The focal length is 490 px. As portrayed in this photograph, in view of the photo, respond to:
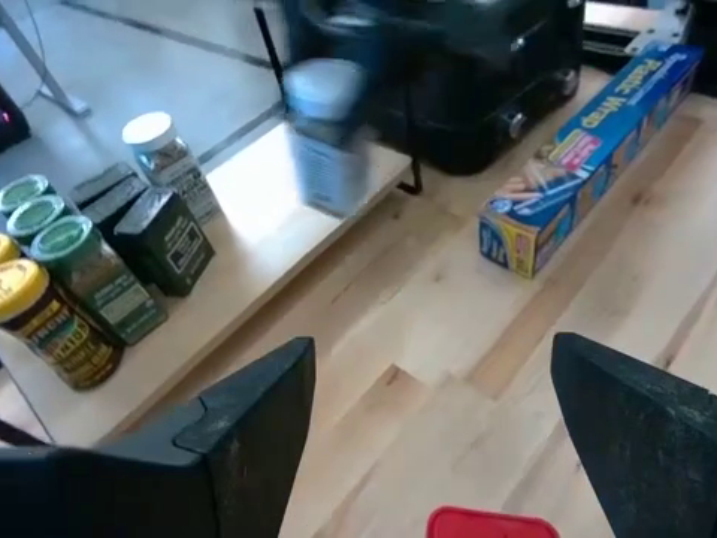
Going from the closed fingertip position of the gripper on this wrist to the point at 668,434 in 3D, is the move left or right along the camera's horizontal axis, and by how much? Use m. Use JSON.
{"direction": "right", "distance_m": 0.028}

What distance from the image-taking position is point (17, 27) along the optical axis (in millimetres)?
3226

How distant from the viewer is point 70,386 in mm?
390

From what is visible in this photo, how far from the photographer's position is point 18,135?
3.136 meters

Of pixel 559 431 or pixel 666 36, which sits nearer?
pixel 559 431

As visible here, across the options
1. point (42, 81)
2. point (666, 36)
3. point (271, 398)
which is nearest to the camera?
point (271, 398)

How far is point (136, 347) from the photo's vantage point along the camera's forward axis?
41.4 cm

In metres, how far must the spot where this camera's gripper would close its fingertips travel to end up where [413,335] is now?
0.313

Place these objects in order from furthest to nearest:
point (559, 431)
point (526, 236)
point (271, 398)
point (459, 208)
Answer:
1. point (459, 208)
2. point (526, 236)
3. point (559, 431)
4. point (271, 398)

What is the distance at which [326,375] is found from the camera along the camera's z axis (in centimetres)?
40.9

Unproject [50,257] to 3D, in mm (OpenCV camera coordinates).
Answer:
(-213, -8, 344)

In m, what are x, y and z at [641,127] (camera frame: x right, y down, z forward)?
(0.287, -0.143, 0.473)

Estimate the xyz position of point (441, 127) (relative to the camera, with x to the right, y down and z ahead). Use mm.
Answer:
(88, -149, 508)

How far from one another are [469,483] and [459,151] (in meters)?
0.339

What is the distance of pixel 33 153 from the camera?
2.965m

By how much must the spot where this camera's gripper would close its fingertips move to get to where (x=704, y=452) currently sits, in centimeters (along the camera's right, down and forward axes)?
(2.8, 0.3, -5.0)

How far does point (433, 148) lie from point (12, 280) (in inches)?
15.79

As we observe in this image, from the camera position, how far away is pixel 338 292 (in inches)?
18.44

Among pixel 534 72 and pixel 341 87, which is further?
pixel 534 72

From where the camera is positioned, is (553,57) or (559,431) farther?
(553,57)

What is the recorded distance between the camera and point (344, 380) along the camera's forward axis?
0.403 metres

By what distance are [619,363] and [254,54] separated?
141.98 inches

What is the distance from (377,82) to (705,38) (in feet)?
1.602

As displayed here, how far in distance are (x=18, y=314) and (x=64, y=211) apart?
9.4 cm

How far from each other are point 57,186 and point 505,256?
9.385 ft

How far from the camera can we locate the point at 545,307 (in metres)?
0.407

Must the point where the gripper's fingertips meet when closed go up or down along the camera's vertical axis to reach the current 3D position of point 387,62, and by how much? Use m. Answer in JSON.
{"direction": "up", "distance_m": 0.136}
